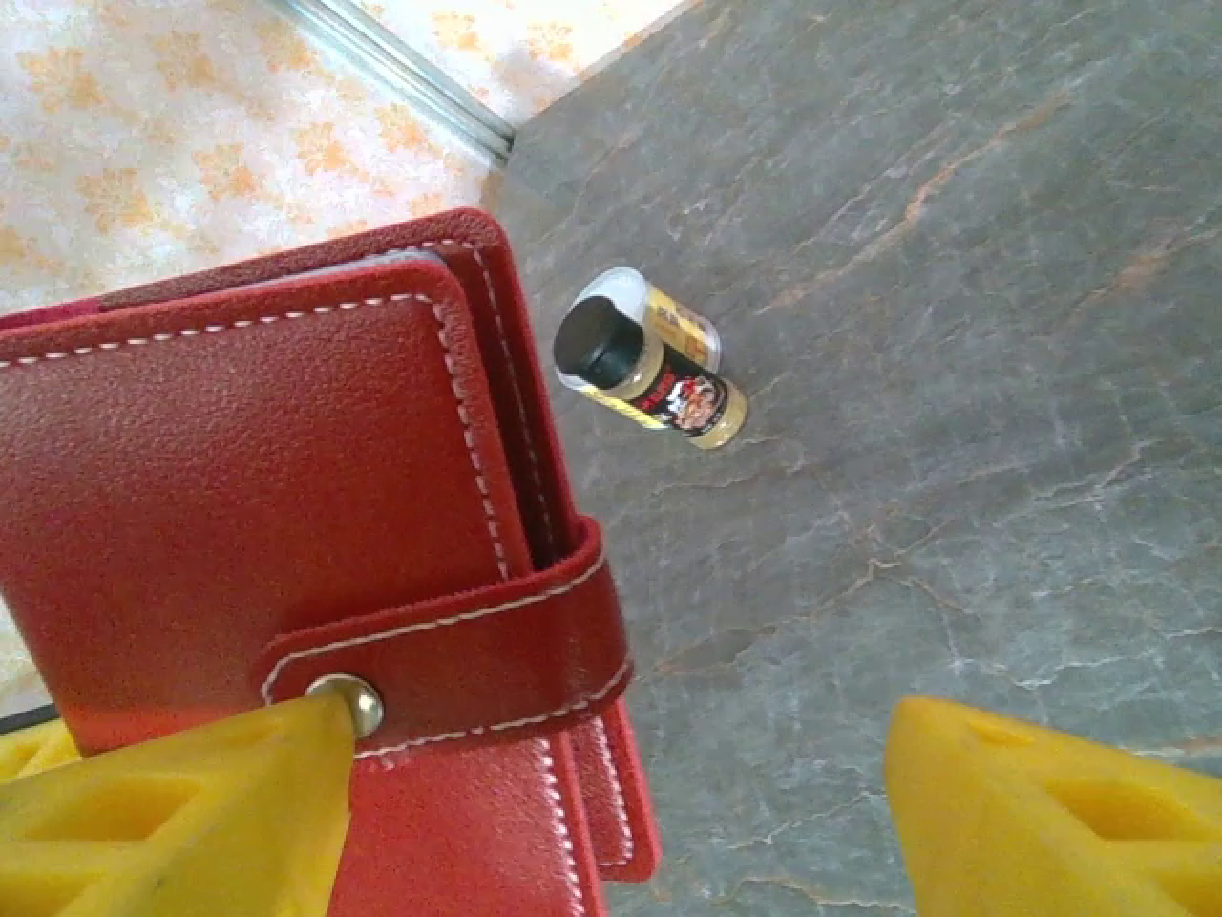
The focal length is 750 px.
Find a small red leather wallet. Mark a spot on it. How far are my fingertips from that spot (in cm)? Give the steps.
Where the fingertips would meet: at (621, 733), depth ≈ 9.3 cm
Small red leather wallet: at (281, 472), depth ≈ 8.9 cm
Ahead = object depth - fingertip depth = 8.9 - 9.3 = -0.4 cm
Right of the fingertips ≈ -4.1 cm
Down from the fingertips ≈ -3.3 cm
Total distance = √(ahead² + right² + down²) = √((-0.4)² + (-4.1)² + (-3.3)²) = 5.3 cm
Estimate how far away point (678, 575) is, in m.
0.396
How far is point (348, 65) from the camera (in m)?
0.737
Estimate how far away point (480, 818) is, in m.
0.107
